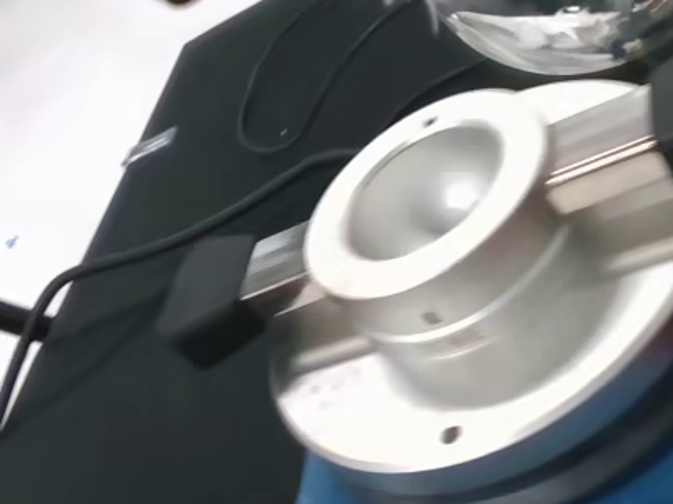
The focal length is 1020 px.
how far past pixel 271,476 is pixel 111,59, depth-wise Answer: Roughly 340.1 cm
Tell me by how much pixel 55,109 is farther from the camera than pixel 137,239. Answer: Roughly 313.3 cm
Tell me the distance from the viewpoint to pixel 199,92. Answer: Roughly 79.4 cm
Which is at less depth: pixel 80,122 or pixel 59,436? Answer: Pixel 59,436
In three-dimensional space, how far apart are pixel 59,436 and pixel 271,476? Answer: Roughly 17.9 cm
